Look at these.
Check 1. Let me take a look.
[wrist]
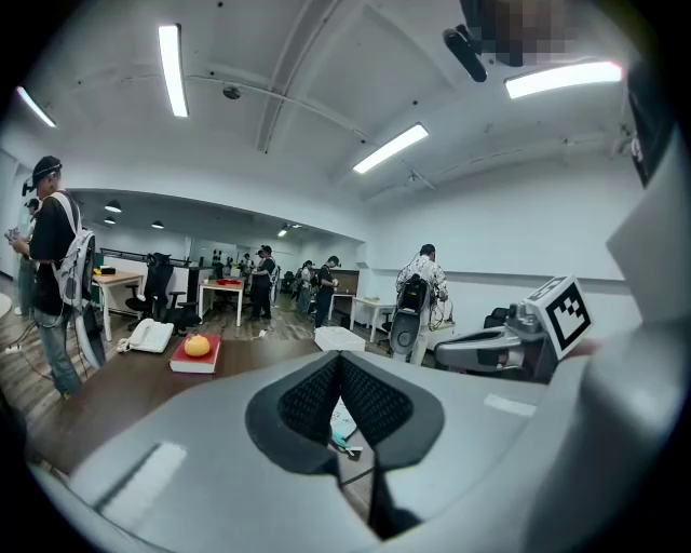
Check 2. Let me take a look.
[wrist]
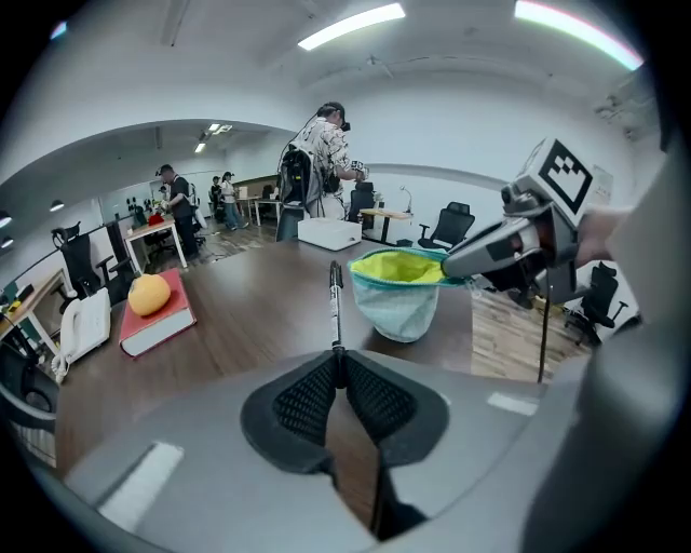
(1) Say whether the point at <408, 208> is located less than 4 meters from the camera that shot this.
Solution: Yes
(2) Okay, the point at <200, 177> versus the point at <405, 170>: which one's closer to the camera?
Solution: point at <405, 170>
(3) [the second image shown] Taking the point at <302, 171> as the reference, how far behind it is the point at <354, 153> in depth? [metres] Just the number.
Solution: 1.65
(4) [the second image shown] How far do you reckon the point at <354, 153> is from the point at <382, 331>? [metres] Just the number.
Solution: 3.24
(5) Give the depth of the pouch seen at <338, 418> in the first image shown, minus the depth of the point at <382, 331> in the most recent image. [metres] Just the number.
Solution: 0.08
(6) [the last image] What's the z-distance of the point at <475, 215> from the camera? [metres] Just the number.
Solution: 1.94
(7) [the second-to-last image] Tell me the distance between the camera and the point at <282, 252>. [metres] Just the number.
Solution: 5.71
